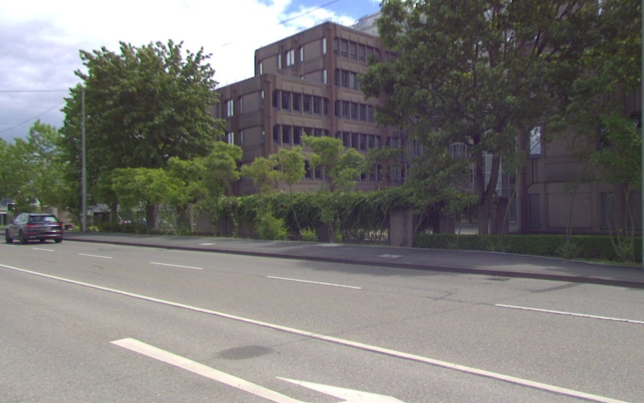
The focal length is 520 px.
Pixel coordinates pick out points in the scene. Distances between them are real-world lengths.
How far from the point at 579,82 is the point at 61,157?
149 feet

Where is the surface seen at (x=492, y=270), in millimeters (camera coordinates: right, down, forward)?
(3971, 1551, 11697)

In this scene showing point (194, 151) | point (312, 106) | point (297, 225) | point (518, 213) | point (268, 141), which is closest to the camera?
point (297, 225)

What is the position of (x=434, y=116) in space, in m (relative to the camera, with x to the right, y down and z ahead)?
(3.63, -2.65, 16.31)

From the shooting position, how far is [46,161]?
184 ft

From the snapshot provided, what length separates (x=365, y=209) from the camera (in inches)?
878

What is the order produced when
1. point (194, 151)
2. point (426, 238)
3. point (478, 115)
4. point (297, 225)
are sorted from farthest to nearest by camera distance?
point (194, 151) > point (297, 225) > point (426, 238) > point (478, 115)

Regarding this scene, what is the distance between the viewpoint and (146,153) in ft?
125

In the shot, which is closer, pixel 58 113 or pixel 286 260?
pixel 286 260

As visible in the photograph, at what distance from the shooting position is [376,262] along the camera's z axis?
560 inches

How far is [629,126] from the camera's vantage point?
14.7 metres

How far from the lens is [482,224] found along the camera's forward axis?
80.3 feet

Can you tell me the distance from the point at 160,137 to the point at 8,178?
80.7 feet

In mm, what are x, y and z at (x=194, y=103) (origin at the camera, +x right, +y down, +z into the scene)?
(-9553, -7198, 40648)

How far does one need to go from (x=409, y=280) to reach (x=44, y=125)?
2085 inches

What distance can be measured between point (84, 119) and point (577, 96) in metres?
41.9

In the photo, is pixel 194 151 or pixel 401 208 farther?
pixel 194 151

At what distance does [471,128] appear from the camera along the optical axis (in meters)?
17.0

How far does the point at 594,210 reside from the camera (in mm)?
24031

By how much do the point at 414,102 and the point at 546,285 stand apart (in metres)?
8.77

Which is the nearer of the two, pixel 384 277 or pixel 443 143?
pixel 384 277

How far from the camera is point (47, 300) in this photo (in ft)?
32.1

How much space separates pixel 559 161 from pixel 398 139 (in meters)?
31.8
